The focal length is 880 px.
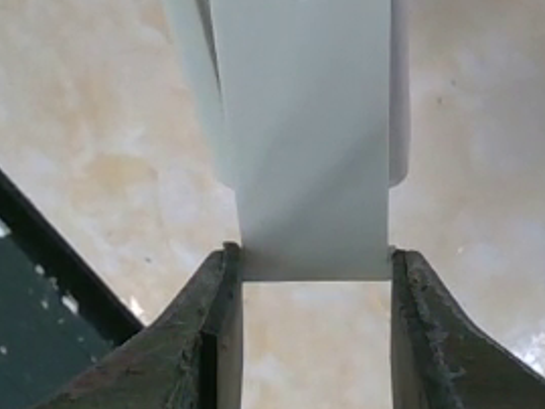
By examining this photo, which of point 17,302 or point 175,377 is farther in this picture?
point 17,302

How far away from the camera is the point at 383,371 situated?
0.863 feet

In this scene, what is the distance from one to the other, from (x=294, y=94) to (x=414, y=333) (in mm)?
41

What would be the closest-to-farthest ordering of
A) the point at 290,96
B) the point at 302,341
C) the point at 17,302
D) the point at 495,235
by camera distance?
the point at 290,96, the point at 495,235, the point at 302,341, the point at 17,302

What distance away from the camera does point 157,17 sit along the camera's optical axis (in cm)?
25.3

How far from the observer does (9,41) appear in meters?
0.271

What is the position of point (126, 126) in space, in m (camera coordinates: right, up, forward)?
(-0.043, 0.024, 0.267)

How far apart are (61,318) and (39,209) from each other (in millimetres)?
37

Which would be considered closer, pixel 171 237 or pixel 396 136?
pixel 396 136

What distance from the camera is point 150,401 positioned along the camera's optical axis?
3.38 inches

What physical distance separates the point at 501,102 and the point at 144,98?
0.342 ft

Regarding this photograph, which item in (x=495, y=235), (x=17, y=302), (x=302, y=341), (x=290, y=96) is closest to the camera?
(x=290, y=96)

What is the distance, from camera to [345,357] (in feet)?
0.871

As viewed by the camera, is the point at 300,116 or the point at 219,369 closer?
the point at 219,369

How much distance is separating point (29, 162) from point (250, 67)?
0.172 m

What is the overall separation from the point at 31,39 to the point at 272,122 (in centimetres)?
16.0

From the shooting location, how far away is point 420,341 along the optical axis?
0.102 m

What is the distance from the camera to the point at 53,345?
0.972 feet

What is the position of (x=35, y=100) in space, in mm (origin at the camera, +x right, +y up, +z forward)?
(-72, 32, 274)

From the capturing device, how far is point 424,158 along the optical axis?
24.0 centimetres

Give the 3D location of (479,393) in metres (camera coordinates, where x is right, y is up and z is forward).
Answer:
(0.021, -0.019, 0.087)

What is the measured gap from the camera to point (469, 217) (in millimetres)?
241

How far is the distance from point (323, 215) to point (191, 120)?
0.404 ft
